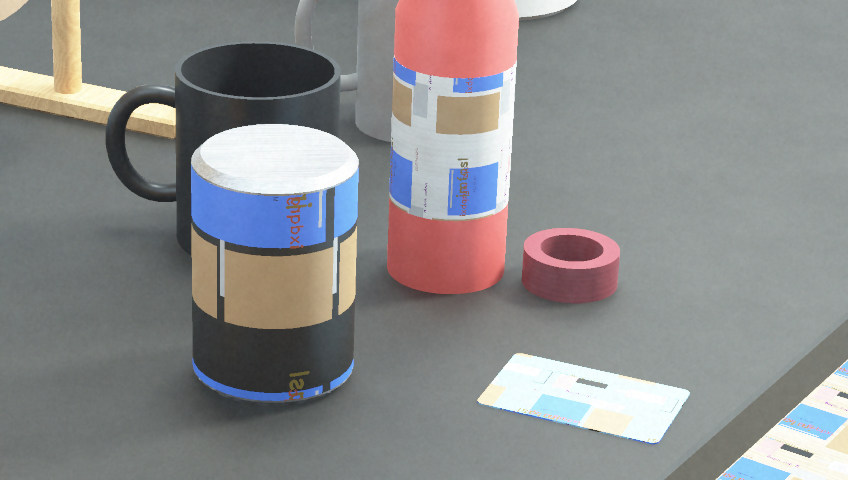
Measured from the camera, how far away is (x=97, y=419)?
0.981 m

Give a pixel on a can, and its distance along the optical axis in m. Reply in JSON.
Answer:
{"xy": [273, 263], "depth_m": 0.963}

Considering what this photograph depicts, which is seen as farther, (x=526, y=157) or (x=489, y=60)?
(x=526, y=157)

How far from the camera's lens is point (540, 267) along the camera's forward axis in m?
1.102

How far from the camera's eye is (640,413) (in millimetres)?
1002

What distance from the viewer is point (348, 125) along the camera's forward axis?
1.306m

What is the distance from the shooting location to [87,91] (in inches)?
51.47

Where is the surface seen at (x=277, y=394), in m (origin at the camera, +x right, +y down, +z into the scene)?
(-0.065, 0.069, 0.991)

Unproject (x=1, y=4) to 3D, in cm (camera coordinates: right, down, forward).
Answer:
(-22.6, -12.6, 118.5)

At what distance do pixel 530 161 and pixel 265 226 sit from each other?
0.339m

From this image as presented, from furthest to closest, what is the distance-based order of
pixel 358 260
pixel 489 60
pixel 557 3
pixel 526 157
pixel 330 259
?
pixel 557 3
pixel 526 157
pixel 358 260
pixel 489 60
pixel 330 259

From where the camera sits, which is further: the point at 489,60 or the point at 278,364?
the point at 489,60

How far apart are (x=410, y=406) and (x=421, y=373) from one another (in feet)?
0.105

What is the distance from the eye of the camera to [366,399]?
1006mm

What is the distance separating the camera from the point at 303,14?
1.273 metres

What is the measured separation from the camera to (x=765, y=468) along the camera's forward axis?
2.491 metres

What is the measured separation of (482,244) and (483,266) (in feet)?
0.041

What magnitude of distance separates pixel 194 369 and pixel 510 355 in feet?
0.493
